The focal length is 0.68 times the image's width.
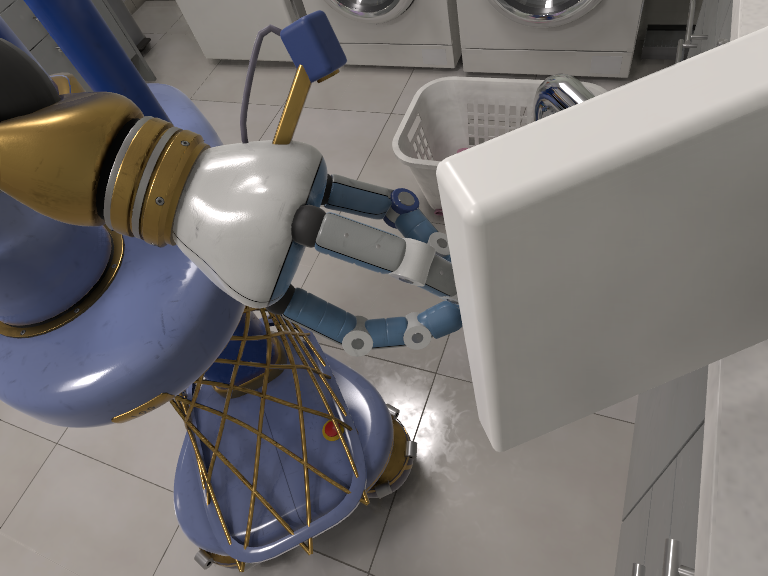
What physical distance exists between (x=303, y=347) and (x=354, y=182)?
2.881 feet

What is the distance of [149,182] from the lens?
23.6 cm

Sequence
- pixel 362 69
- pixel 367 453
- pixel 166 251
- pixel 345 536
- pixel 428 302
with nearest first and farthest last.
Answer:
1. pixel 166 251
2. pixel 367 453
3. pixel 345 536
4. pixel 428 302
5. pixel 362 69

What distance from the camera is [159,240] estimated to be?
253 mm

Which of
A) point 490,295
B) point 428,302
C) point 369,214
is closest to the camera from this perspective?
point 490,295

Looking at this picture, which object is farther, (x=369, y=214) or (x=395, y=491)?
(x=395, y=491)

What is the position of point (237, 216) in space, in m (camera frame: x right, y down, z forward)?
(-0.065, -0.032, 0.233)

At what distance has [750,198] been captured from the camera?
7.29 inches

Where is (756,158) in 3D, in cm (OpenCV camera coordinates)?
(11.8, -4.1, 16.7)

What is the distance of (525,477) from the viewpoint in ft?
3.989

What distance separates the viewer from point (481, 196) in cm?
14.7

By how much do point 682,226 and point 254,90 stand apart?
2418 millimetres

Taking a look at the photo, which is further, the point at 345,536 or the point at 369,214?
the point at 345,536

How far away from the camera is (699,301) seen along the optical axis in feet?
0.790

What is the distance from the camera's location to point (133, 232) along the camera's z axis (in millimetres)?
251

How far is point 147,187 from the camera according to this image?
236 mm

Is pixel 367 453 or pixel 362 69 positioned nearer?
pixel 367 453

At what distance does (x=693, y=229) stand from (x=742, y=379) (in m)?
0.239

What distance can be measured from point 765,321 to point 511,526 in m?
1.011

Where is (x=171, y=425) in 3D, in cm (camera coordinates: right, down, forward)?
(-59.8, 38.7, 148.6)

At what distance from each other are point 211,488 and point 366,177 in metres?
1.185

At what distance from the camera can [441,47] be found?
2.045 m

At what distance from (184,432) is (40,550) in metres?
0.444
